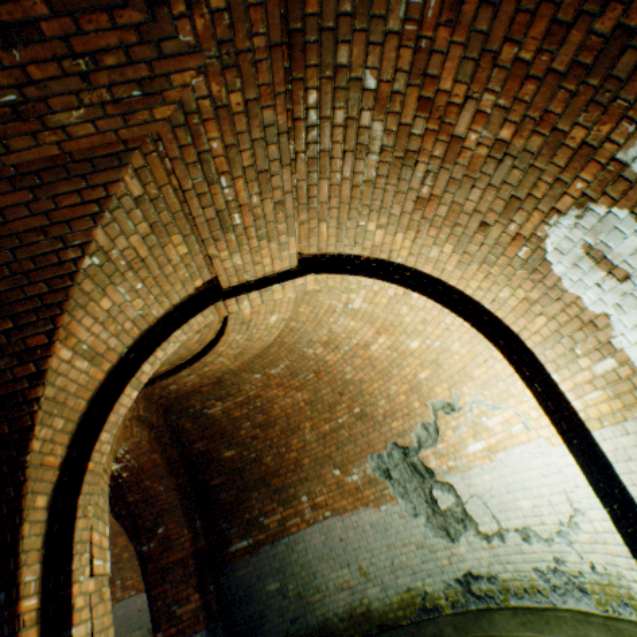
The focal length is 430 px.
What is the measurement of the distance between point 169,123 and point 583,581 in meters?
5.65

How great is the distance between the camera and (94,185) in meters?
2.75

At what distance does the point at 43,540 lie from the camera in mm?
3559

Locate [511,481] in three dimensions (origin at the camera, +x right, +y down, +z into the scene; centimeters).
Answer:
(229, 191, 526)

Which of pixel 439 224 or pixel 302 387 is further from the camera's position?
pixel 302 387

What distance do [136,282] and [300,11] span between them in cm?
245

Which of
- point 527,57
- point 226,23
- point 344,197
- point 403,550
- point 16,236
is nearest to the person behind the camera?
point 226,23

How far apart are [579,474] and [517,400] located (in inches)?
38.5

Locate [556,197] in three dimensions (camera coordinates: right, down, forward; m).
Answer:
(1.61, -0.82, 2.80)

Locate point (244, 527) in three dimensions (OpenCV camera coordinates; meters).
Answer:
(-1.27, 3.56, 7.86)

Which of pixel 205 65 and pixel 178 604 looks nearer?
pixel 205 65

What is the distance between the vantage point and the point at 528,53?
2.18 m

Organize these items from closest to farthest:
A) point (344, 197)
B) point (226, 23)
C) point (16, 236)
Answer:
point (226, 23) → point (16, 236) → point (344, 197)

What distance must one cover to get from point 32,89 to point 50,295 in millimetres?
1504

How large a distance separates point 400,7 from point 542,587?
19.8 ft

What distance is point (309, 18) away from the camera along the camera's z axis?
2.24 metres

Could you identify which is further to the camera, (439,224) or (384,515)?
(384,515)

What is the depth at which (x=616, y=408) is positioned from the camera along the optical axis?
11.1 ft

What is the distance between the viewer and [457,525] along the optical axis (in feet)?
20.5

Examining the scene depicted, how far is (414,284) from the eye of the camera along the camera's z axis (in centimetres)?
448

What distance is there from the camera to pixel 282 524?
778 cm

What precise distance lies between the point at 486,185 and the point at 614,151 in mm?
872

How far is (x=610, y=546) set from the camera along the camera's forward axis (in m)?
3.77
